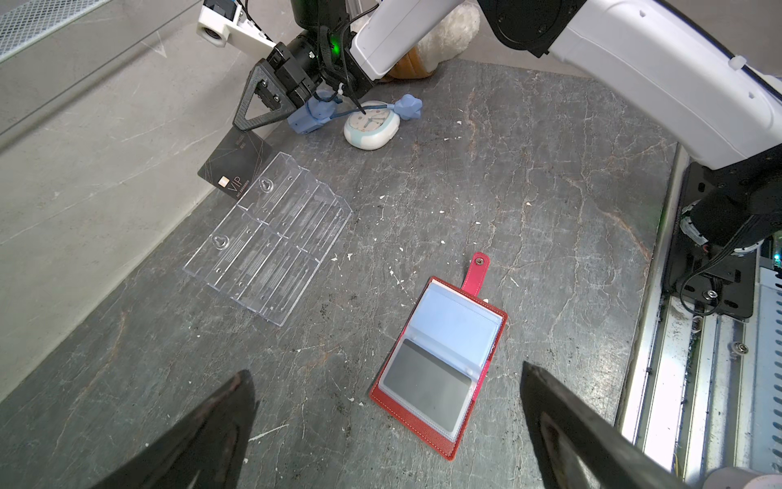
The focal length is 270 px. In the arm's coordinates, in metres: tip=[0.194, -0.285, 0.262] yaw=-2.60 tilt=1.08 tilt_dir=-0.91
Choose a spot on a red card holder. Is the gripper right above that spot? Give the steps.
Red card holder: at (446, 447)
Where the gripper would land: (438, 417)
Gap right in the image: about 0.005 m
Gap up in the image: about -0.024 m
Image right, in the arm's axes = (cos(yaw), sin(yaw)) = (cos(-2.60), sin(-2.60)) = (-0.857, -0.516)
Image up, in the arm's axes = (-sin(yaw), cos(yaw)) = (0.516, -0.857)
Move = gap right * image right + gap up * image up = 0.005 * (-0.857, -0.516) + (-0.024) * (0.516, -0.857) = (-0.017, 0.018) m
Goal = tip + move = (0.194, -0.285) + (-0.017, 0.018) = (0.177, -0.267) m
Length of the move = sqrt((-0.017)^2 + 0.018^2) = 0.025 m
Lined up (within 0.02 m)? 0.025 >= 0.02, so no
